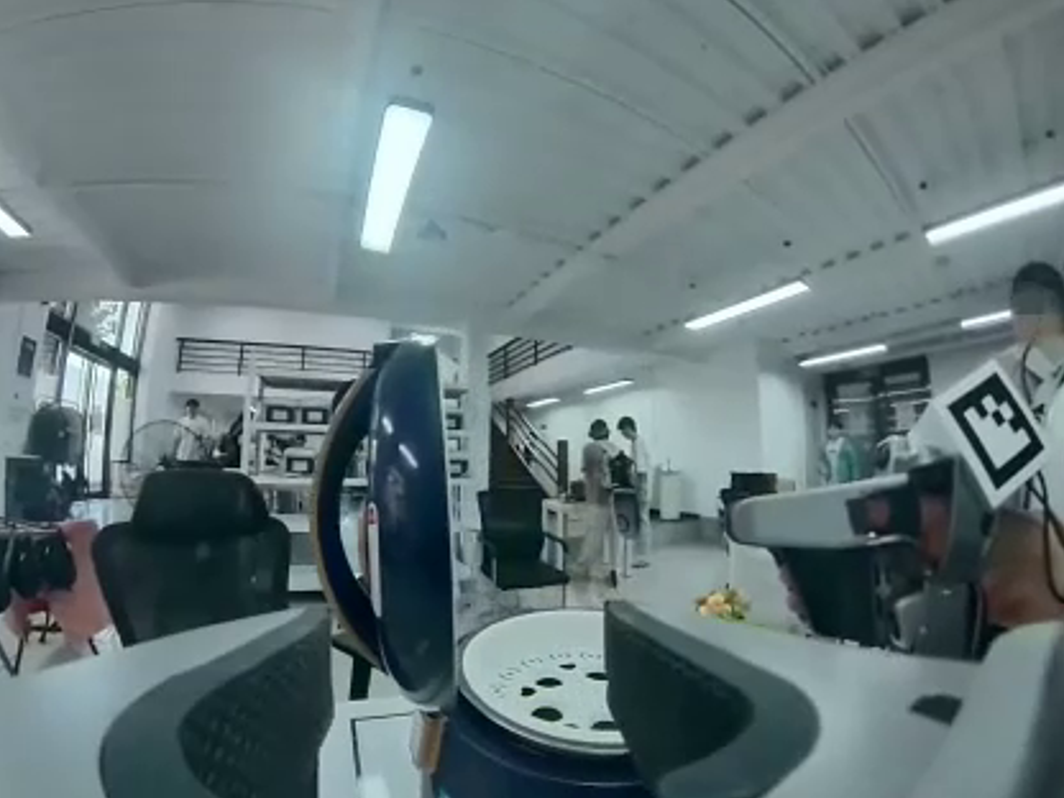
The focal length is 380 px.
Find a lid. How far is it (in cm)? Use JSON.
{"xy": [410, 538], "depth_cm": 16.3}
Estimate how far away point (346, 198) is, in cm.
217.2
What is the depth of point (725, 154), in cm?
164.8
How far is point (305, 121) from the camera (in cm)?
154.4
